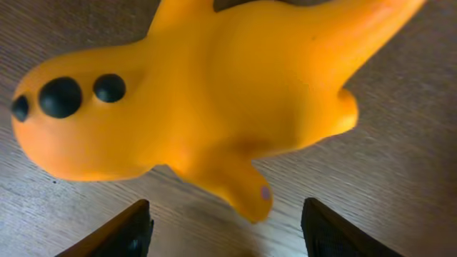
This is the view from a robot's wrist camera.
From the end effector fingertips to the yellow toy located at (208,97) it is 5 centimetres.
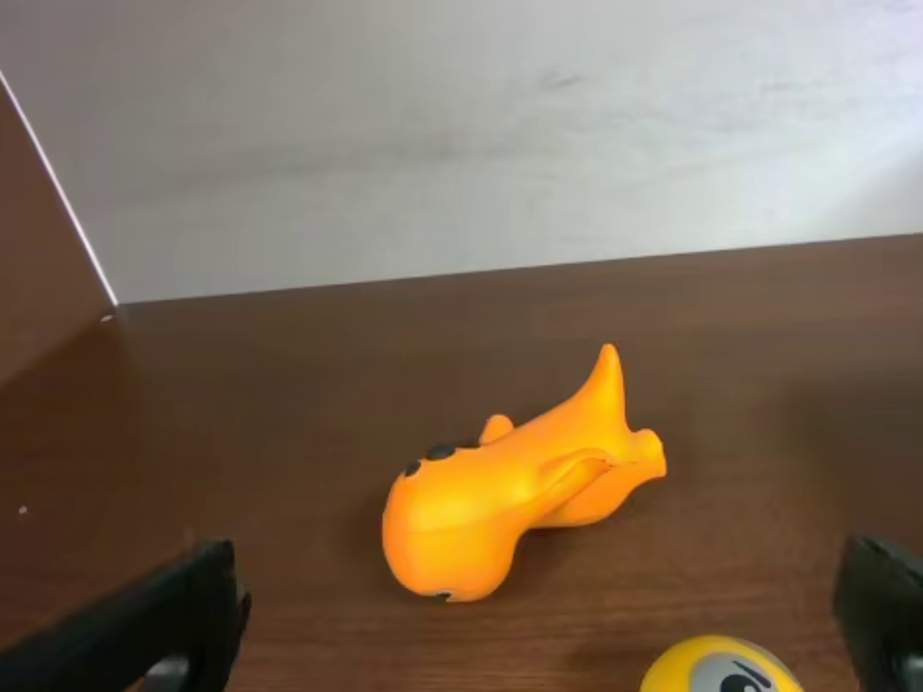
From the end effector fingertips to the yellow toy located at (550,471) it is 19 centimetres.
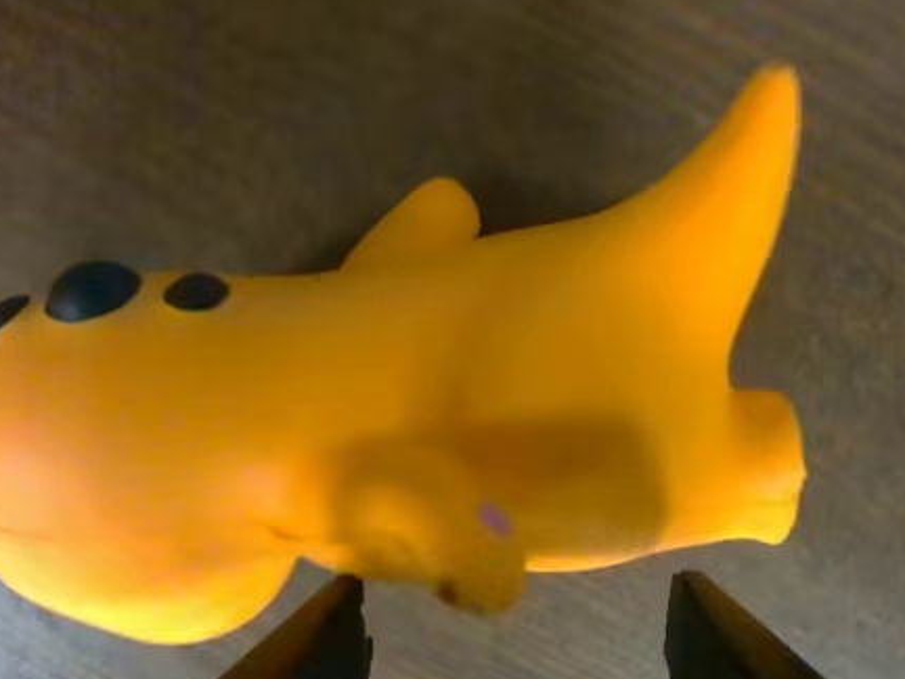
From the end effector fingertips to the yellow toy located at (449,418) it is 3 centimetres.
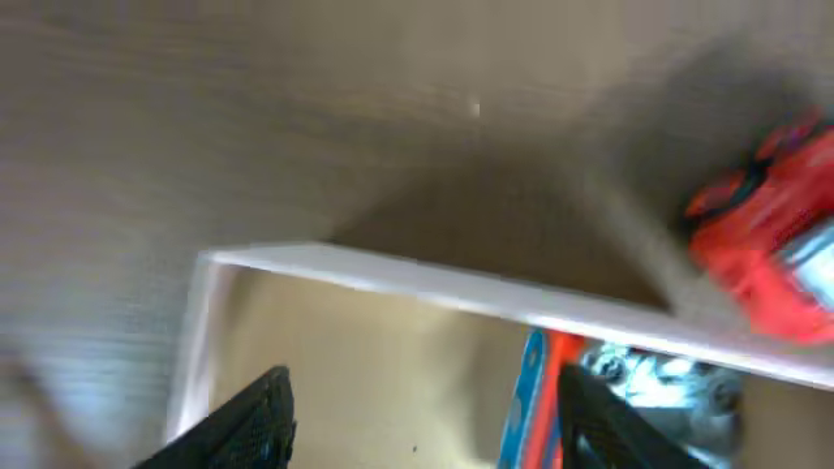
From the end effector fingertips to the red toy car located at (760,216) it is 16 centimetres.
